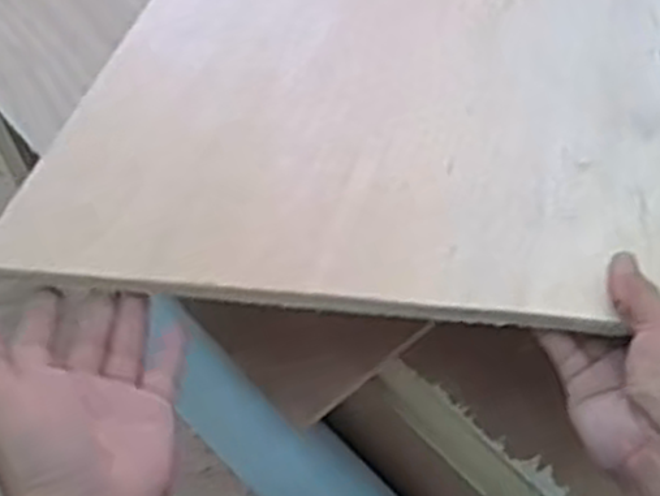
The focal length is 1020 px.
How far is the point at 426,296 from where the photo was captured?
0.579 m

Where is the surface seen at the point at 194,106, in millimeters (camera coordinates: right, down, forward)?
(-95, -101, 743)

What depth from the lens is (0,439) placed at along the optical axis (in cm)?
50.0

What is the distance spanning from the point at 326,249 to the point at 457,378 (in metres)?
0.172

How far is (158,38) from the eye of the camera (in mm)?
814

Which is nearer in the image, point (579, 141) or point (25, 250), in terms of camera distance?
point (25, 250)

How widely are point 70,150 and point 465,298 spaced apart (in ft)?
0.955

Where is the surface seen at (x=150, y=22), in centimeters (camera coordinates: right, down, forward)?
(-14.2, -18.0, 84.3)

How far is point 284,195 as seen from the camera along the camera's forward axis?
661 millimetres

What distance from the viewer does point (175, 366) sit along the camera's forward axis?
0.588 m

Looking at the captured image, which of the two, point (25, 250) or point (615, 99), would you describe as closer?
point (25, 250)

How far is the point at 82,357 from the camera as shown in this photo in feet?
1.953

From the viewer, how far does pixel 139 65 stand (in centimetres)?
78.4

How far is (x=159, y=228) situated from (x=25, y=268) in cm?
8.3

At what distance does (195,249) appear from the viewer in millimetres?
626

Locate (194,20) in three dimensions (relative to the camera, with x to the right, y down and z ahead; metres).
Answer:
(-0.106, -0.181, 0.834)

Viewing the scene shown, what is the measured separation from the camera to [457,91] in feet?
2.456

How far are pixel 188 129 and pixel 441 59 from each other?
20.5 centimetres

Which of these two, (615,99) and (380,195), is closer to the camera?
(380,195)

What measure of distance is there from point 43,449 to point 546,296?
27.7 cm

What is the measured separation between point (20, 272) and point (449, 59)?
1.183ft
